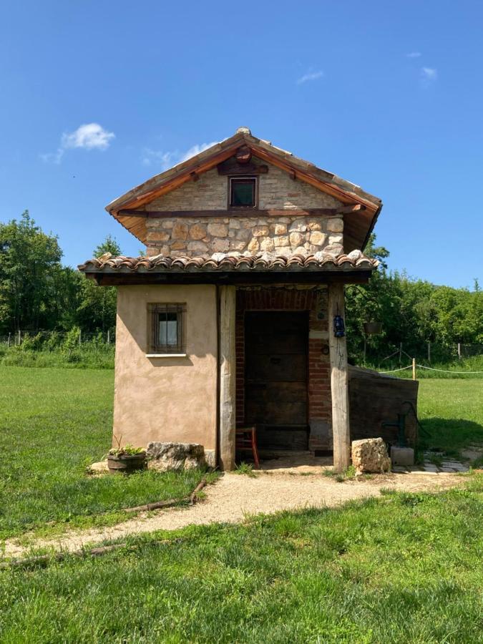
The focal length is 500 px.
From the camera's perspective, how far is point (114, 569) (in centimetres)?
369

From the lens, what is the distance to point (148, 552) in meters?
4.11

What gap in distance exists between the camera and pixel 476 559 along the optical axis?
13.0ft

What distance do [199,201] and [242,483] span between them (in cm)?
499

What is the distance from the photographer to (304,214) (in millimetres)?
8805

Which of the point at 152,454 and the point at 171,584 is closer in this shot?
the point at 171,584

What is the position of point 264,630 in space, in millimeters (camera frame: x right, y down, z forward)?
(134, 1801, 2896)

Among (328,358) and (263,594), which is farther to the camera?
(328,358)

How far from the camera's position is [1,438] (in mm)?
9531

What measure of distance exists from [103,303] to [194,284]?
123ft

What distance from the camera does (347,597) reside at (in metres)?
3.29

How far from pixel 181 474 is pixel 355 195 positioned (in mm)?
5351

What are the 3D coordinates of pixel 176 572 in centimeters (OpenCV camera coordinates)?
(-49, 186, 369)

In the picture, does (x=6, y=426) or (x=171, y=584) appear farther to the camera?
(x=6, y=426)

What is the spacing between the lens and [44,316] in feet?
156

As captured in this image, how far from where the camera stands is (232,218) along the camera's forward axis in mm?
8898

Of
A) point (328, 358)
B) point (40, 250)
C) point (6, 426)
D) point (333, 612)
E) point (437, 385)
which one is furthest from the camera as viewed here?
point (40, 250)

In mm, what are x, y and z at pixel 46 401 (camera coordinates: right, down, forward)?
(-5919, 2418, 15016)

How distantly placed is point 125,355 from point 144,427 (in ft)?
3.78

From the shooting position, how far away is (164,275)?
24.6ft

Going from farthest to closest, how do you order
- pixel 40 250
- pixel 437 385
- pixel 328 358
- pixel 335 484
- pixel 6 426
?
pixel 40 250, pixel 437 385, pixel 6 426, pixel 328 358, pixel 335 484

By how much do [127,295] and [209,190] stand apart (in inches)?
101

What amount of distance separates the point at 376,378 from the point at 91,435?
578cm
